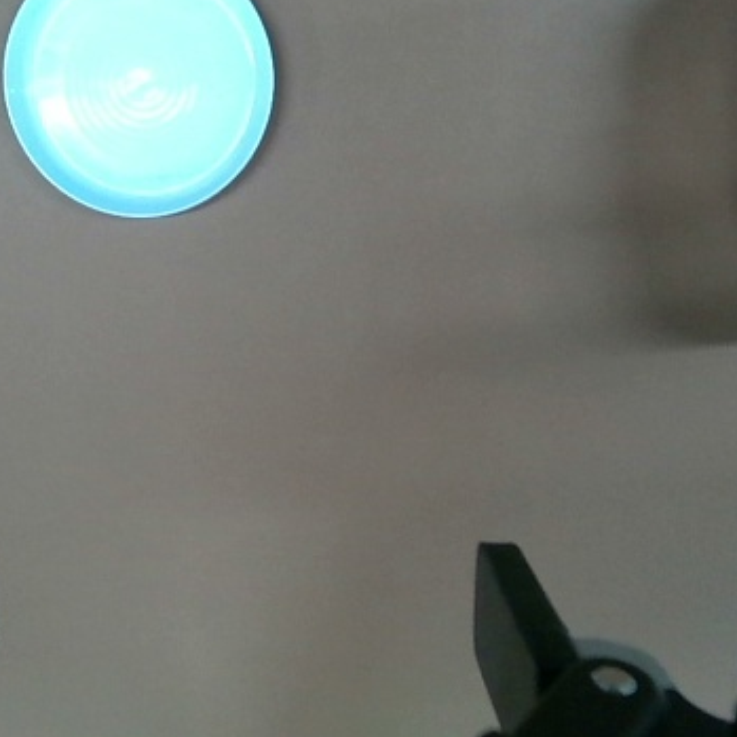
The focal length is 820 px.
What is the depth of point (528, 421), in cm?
60.1
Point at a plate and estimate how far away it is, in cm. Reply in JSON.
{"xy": [140, 60], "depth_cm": 56.5}
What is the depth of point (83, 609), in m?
0.635
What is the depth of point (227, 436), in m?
0.610
